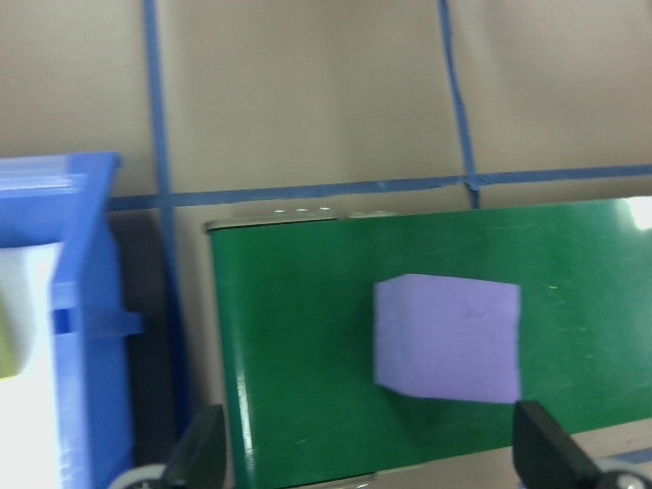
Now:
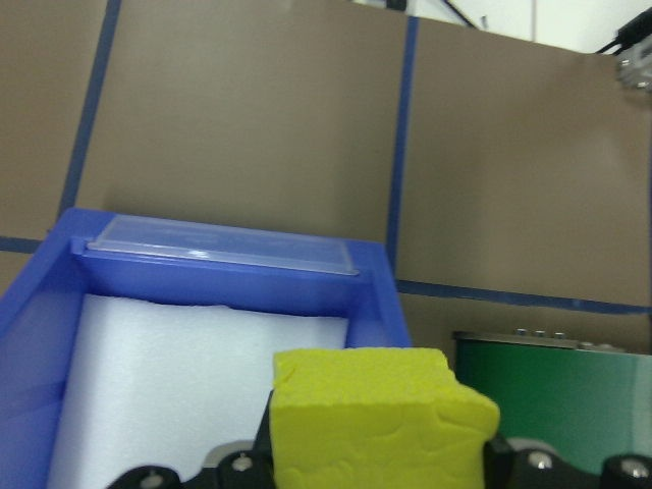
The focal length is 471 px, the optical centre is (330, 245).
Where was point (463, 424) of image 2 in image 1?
moved
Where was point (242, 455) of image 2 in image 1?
on the gripper
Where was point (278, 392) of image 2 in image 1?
moved
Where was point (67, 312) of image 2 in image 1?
out of view
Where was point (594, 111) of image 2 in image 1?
out of view
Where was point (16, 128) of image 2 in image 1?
out of view
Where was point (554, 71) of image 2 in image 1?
out of view
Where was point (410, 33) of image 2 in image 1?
out of view
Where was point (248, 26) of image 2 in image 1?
out of view
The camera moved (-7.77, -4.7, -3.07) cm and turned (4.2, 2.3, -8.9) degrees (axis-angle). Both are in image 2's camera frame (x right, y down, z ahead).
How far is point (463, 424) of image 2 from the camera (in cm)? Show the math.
Match in image 1: it moved, so can't triangulate
Depth by eye ≈ 11.8 cm
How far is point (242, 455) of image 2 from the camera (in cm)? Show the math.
Match in image 1: it moves with the camera, so can't triangulate
Depth by eye ≈ 11.2 cm
